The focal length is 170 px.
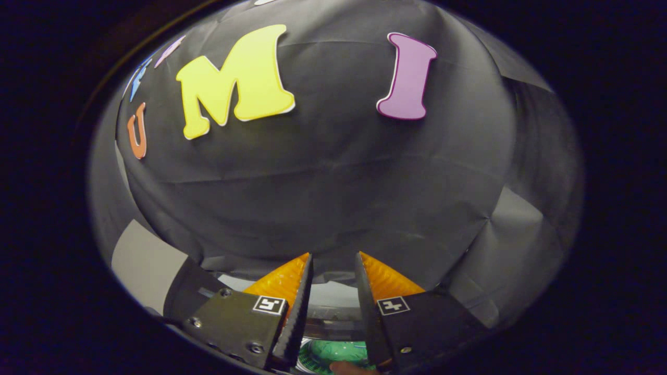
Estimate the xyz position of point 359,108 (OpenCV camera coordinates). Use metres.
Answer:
(0.046, -0.206, 0.327)

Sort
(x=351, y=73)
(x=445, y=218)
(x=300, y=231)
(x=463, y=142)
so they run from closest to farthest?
(x=351, y=73) < (x=463, y=142) < (x=445, y=218) < (x=300, y=231)

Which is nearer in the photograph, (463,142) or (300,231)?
(463,142)

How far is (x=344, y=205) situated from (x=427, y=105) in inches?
15.44

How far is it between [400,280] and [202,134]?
0.567 meters

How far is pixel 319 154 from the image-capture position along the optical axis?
1.318 feet

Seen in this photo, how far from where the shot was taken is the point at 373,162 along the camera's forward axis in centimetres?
41.5

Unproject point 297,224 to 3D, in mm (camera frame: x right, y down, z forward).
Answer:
(-139, 135, 547)

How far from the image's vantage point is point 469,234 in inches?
16.72

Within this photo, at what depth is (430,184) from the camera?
0.425m

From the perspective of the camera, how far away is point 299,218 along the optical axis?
532 millimetres

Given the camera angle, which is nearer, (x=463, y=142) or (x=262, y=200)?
(x=463, y=142)

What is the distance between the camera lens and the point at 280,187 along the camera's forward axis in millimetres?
462

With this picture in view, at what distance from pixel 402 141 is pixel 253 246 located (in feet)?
2.311

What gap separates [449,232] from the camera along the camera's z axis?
0.462 m

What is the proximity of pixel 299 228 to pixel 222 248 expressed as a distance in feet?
1.561

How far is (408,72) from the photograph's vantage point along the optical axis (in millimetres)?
253
